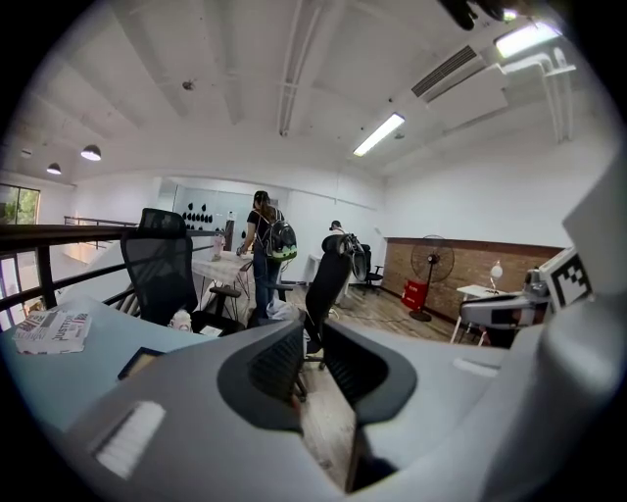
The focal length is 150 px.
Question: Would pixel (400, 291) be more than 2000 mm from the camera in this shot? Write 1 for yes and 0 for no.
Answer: 1

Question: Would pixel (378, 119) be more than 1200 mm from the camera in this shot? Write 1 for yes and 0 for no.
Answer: 1

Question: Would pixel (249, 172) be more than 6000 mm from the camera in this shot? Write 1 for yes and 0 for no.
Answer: 0

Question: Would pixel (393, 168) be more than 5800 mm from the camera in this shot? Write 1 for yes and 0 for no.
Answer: 0

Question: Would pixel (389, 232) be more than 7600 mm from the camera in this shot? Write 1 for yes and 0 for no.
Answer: 0

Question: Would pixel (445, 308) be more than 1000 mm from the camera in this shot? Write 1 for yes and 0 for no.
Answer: 1

